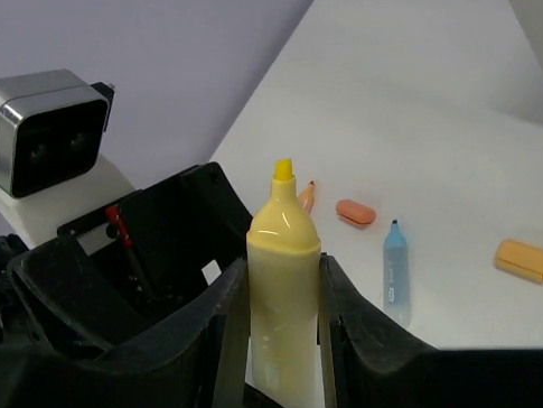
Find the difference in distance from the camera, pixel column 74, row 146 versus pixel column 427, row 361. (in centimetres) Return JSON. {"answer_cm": 15.9}
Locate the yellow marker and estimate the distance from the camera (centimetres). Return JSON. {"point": [282, 272], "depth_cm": 13.6}
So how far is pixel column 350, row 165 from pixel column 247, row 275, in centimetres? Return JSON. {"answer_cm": 38.8}
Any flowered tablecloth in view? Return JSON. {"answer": false}
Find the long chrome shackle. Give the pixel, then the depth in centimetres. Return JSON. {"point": null, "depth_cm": null}
